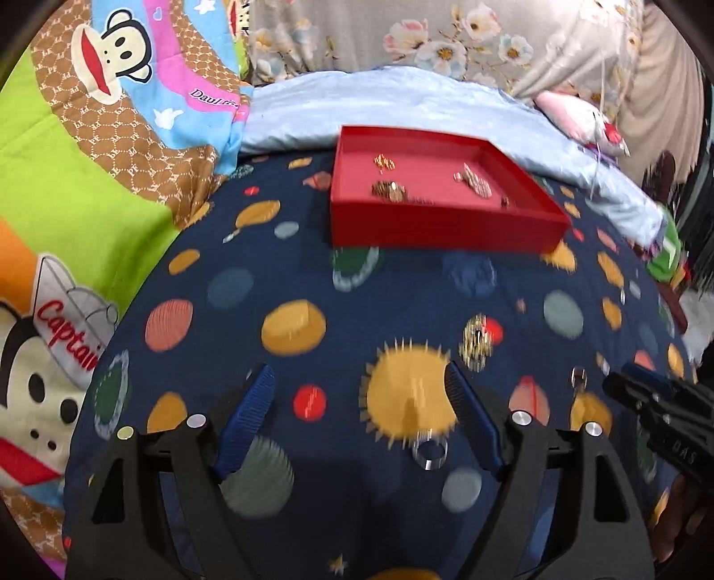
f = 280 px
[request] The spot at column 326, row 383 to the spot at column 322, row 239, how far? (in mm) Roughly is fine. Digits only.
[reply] 138
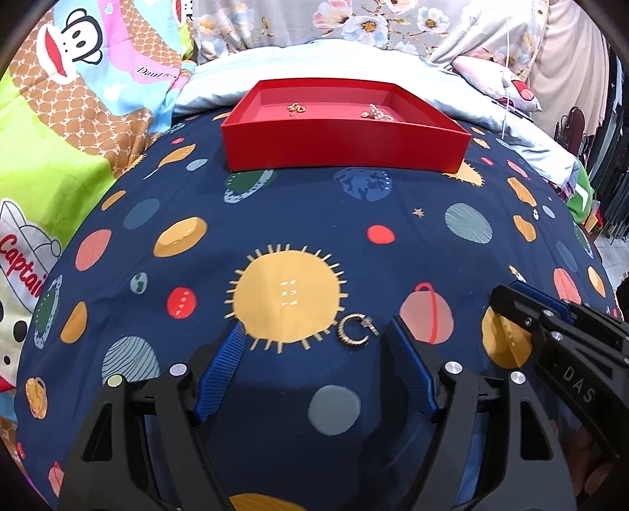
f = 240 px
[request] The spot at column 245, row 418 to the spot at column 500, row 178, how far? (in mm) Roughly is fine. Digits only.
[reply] 356
